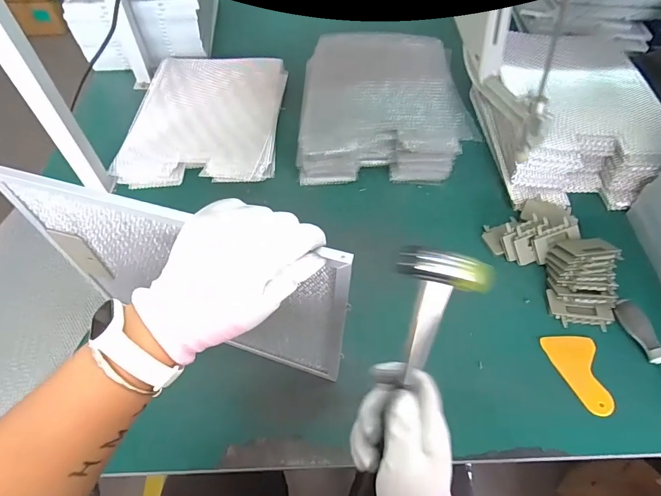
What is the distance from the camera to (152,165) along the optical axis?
0.672 meters

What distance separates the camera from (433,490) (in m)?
0.294

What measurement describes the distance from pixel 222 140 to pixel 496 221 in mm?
503

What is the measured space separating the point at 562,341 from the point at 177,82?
824 mm

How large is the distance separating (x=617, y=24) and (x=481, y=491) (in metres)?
1.221

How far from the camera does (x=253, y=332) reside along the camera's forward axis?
1.626ft

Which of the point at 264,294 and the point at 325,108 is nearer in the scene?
the point at 264,294

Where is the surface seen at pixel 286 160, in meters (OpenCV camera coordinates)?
(-0.080, -0.159, 0.716)

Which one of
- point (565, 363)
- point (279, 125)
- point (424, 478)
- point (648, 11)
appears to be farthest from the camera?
point (648, 11)

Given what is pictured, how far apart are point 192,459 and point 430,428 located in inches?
12.70

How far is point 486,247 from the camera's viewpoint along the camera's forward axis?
0.619 meters

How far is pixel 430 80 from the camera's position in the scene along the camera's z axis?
69.9 centimetres

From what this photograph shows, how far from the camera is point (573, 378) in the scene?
1.639 feet

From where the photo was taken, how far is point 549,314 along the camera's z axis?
1.818 ft

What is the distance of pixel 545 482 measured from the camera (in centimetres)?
104.2

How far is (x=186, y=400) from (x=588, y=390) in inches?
19.93

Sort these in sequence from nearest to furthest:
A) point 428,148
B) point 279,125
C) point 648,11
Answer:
point 428,148 → point 279,125 → point 648,11

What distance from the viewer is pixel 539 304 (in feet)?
1.844

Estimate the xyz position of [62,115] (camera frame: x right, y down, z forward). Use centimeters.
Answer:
(-38.1, -18.9, 55.6)

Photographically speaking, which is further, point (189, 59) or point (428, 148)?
point (189, 59)

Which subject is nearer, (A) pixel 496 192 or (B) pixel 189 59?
(A) pixel 496 192

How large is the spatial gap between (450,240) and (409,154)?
0.520 ft

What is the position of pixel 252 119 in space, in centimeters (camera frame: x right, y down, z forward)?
(-15.1, -24.9, 75.7)
